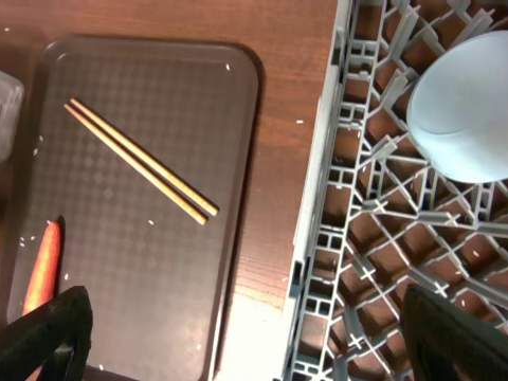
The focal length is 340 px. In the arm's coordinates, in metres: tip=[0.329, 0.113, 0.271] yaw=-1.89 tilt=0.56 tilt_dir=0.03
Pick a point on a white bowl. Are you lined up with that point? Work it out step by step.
White bowl: at (500, 101)
Where the gripper would land: (298, 253)
Offset right in the image ≈ 0.145 m
Offset up in the image ≈ 0.111 m
Image right, in the arm's axes = (cos(yaw), sin(yaw)) = (cos(-1.89), sin(-1.89)) = (-0.314, -0.949)
Image up, in the arm's axes = (-sin(yaw), cos(yaw)) = (0.949, -0.314)
Move = offset right * image right + offset up * image up = 0.145 * (-0.314, -0.949) + 0.111 * (0.949, -0.314) = (0.060, -0.172) m
New position = tip + move = (0.329, 0.113) + (0.060, -0.172) = (0.389, -0.059) m
Length of the move = sqrt(0.060^2 + (-0.172)^2) = 0.182 m
Lined up (within 0.02 m)? 0.182 >= 0.02, so no
